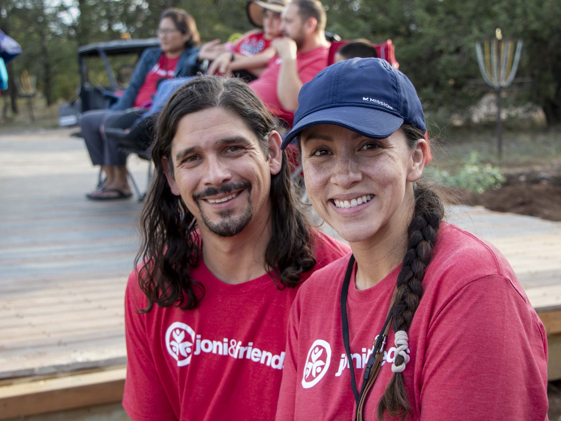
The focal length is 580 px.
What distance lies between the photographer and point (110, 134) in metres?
4.45

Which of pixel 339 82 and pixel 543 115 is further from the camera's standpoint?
pixel 543 115

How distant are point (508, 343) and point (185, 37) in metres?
4.51

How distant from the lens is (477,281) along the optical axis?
115cm

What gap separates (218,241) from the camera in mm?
1935

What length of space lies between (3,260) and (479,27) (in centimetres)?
1117

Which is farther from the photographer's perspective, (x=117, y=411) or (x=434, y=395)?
(x=117, y=411)

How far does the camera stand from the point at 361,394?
127 centimetres

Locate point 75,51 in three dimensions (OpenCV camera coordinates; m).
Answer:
(-8.67, -6.73, 24.61)

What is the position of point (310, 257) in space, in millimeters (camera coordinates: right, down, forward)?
(102, 158, 1937)

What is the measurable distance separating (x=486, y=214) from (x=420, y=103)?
396 cm

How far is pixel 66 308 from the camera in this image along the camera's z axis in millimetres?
2993

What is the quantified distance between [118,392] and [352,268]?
4.33 ft

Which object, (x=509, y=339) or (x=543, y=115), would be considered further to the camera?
(x=543, y=115)

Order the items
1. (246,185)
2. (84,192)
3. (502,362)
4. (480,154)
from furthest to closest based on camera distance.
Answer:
(480,154)
(84,192)
(246,185)
(502,362)

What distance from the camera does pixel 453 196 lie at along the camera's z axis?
1727 millimetres

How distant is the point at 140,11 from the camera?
79.4 feet

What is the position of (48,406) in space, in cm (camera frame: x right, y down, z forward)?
(-92, 77, 230)

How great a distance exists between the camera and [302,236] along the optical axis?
200 centimetres

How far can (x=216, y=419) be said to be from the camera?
1.81m

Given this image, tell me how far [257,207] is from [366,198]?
0.62m

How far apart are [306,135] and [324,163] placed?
0.08m

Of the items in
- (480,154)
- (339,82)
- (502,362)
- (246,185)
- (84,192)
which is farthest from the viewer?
(480,154)
